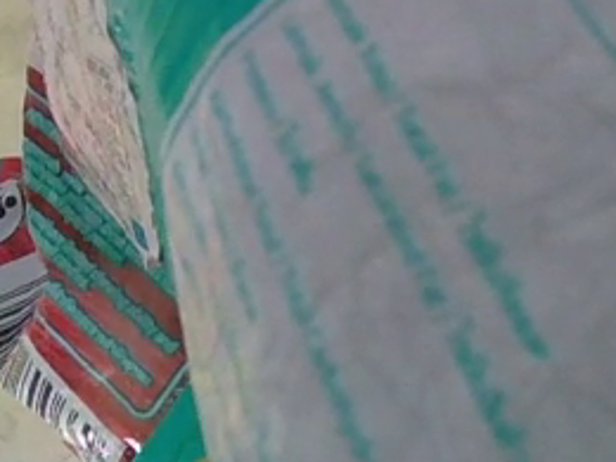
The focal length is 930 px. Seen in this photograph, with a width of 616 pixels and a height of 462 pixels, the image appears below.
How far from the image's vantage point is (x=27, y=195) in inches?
4.66

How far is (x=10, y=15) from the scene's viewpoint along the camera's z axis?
0.328 meters

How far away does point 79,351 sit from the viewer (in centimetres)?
11.1

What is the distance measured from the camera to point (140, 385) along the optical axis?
10.6 cm

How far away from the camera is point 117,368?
10.8cm

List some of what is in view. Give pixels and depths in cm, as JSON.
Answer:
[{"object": "barcode", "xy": [1, 328], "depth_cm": 12.0}]

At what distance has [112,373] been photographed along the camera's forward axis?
10.8 cm

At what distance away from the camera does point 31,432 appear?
13.14 inches
